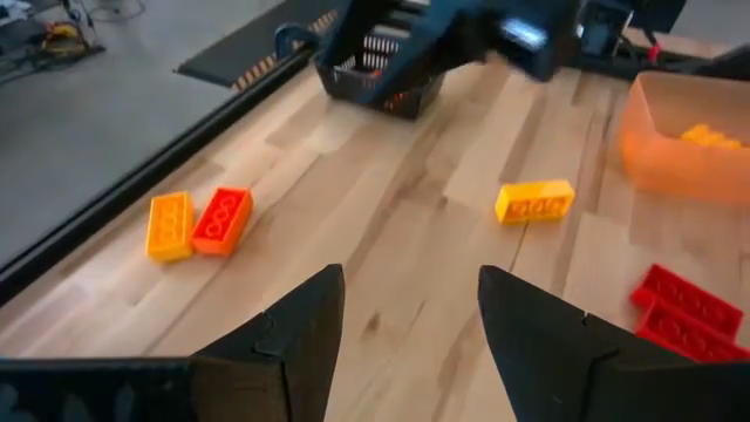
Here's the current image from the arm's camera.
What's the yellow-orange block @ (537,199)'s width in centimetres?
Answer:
3.6 centimeters
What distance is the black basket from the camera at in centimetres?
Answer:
45.8 centimeters
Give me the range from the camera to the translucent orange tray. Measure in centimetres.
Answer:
42.3 centimeters
